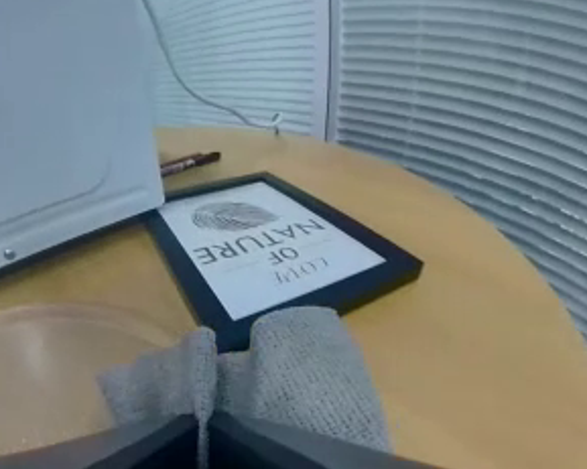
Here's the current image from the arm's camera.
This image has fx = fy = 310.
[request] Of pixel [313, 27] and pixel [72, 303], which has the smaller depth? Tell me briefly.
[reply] Pixel [72, 303], I think.
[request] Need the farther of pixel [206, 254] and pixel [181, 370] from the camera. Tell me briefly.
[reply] Farther: pixel [206, 254]
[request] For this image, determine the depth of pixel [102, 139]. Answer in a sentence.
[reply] Its depth is about 7.3 inches.
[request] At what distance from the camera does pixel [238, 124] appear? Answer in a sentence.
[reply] Pixel [238, 124] sits about 31.2 inches away.
